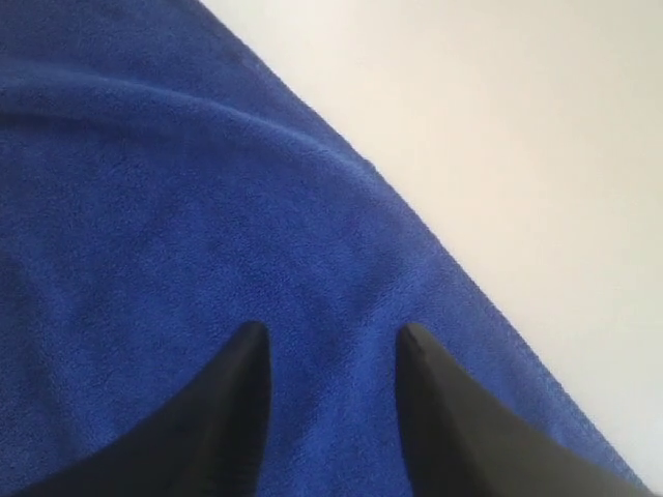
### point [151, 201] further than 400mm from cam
Nope

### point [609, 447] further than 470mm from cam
Nope

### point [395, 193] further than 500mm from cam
Nope

